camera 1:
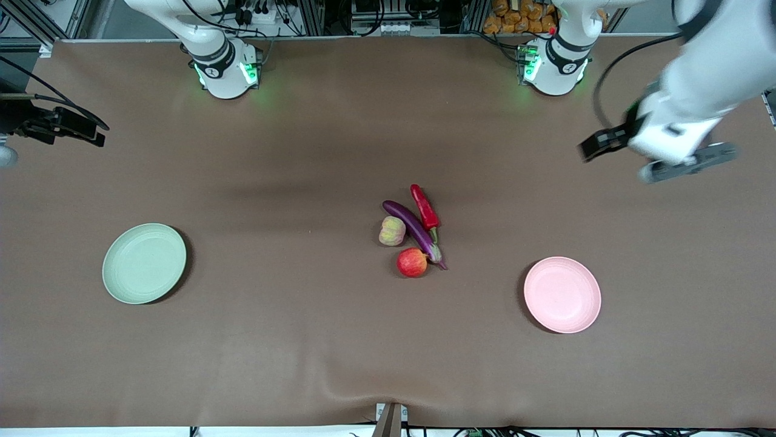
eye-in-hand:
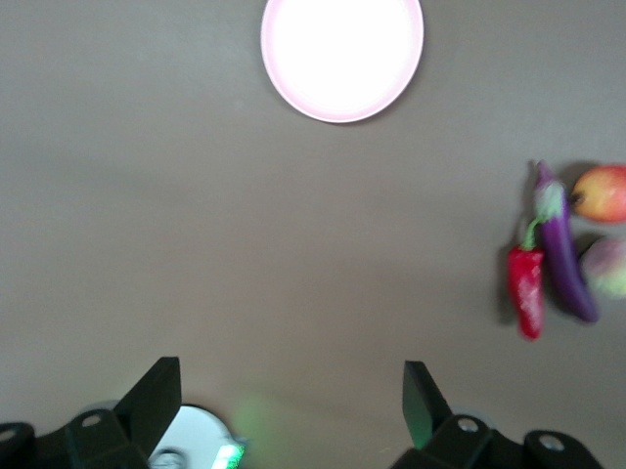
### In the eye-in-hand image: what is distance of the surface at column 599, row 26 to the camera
approximately 45.6 cm

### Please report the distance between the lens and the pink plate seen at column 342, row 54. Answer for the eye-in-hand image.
approximately 48.3 cm

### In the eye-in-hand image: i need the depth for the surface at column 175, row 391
approximately 14.8 cm

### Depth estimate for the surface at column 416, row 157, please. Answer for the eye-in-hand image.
approximately 51.8 cm

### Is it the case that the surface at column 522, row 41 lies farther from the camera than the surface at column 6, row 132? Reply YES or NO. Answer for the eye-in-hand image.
NO

